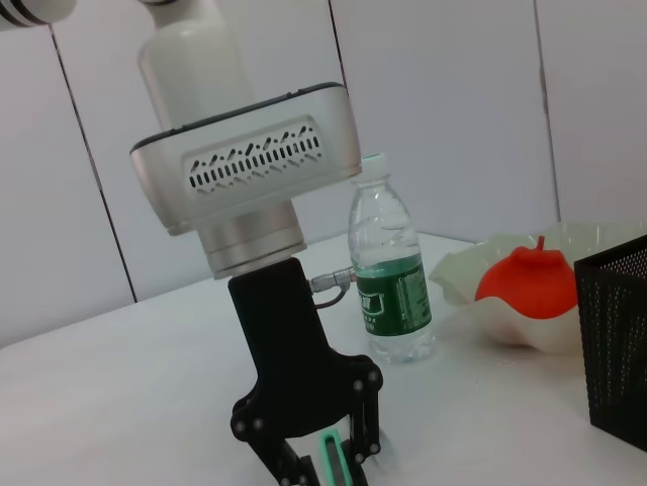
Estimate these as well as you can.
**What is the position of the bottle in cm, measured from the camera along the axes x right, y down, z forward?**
[4.2, -0.6, 49.6]

